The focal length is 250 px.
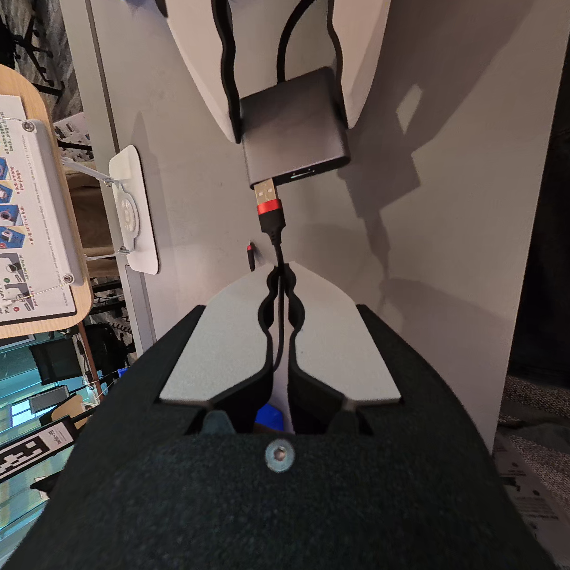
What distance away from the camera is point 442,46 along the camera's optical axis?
0.439 feet

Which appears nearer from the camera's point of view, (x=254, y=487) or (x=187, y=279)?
(x=254, y=487)

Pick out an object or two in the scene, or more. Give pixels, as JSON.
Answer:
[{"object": "black red-collared USB cable", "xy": [270, 209]}]

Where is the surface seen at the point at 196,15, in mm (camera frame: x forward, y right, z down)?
(106, -38, -117)

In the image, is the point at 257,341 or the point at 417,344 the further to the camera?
the point at 417,344

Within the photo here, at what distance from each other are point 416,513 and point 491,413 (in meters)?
0.162

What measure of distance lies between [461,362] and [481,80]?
0.160 m

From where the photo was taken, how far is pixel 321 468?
0.047m

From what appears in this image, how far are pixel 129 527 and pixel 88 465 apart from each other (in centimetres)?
1.9

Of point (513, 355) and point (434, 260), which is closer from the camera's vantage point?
point (434, 260)

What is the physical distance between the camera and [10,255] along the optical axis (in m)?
0.329

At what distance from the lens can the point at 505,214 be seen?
0.132 meters

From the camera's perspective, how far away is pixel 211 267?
33.8 centimetres

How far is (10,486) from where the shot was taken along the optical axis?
4.206 m

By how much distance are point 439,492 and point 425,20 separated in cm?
21.1

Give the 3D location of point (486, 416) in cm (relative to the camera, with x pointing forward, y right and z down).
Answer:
(15.9, 12.8, 8.4)

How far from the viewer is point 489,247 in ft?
0.457

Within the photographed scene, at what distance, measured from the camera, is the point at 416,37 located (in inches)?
5.51
